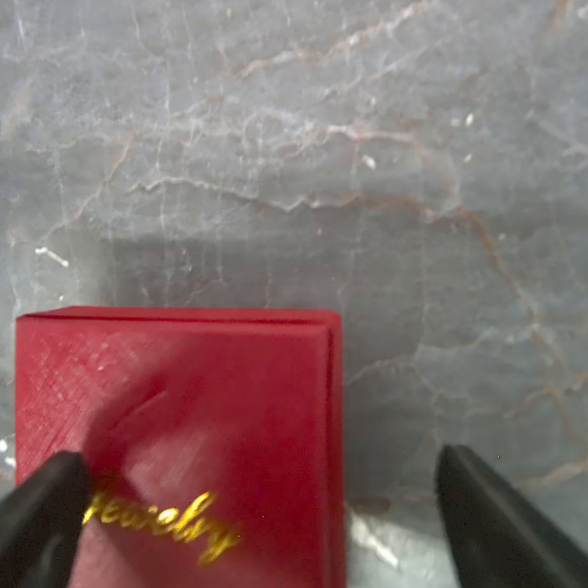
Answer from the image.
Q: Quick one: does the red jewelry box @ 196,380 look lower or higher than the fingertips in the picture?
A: higher
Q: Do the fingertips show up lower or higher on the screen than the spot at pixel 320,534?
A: higher
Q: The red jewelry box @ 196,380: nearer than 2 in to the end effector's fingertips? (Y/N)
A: Y
